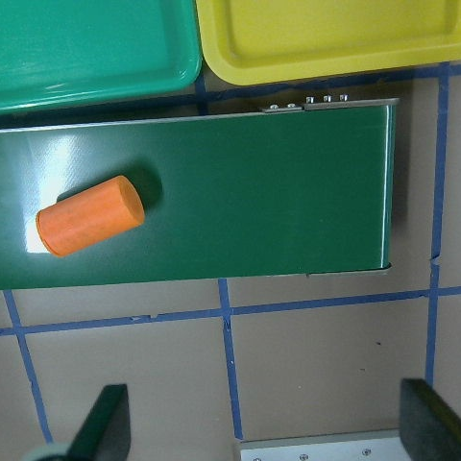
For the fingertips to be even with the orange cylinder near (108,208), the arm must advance 22 centimeters.
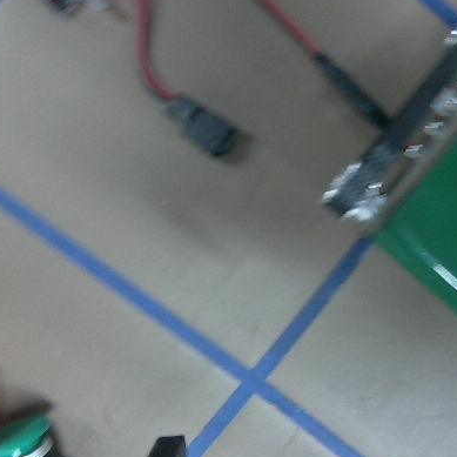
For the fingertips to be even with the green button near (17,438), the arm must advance 12 centimeters.
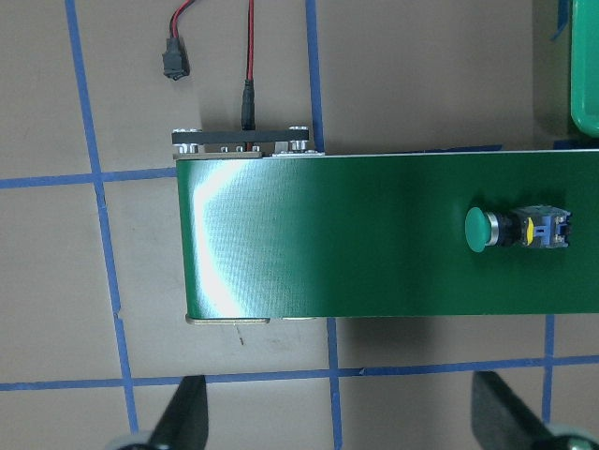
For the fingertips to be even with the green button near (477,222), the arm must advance 21 centimeters.
